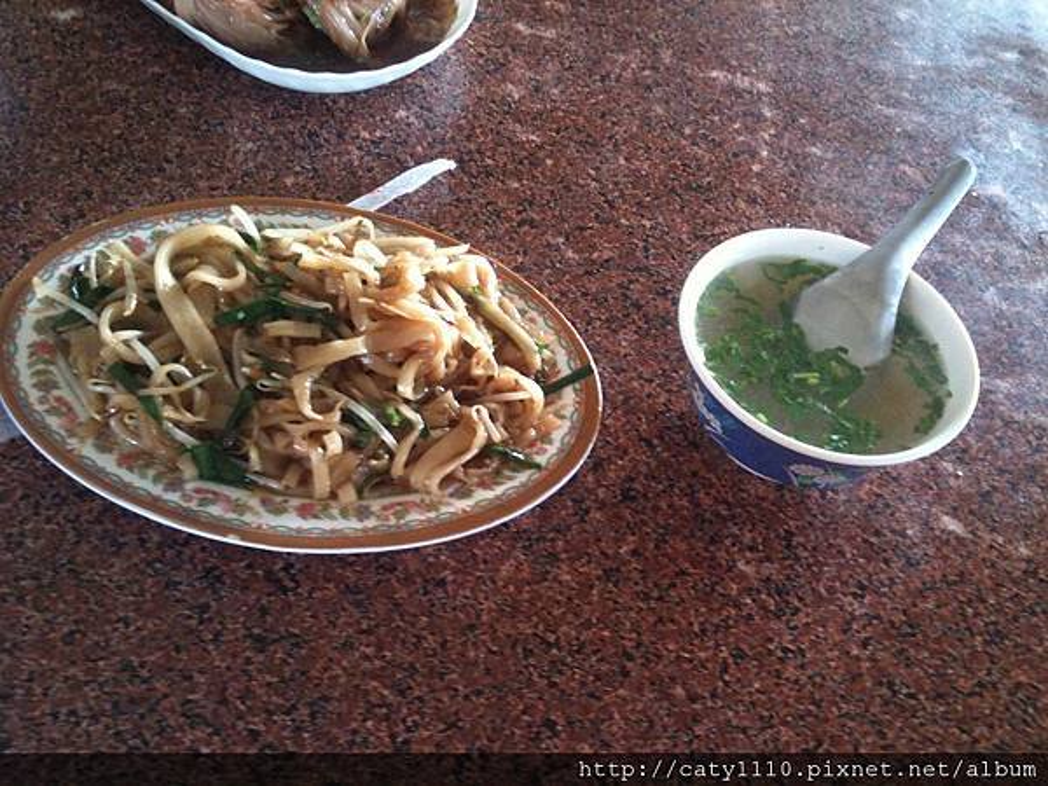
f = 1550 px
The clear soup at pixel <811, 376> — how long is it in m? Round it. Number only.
0.10

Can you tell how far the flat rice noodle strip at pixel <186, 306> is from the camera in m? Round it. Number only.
0.54

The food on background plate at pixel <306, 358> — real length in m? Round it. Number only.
0.19

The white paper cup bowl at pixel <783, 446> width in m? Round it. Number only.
0.11

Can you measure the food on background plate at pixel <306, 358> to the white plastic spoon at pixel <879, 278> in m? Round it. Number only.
0.22

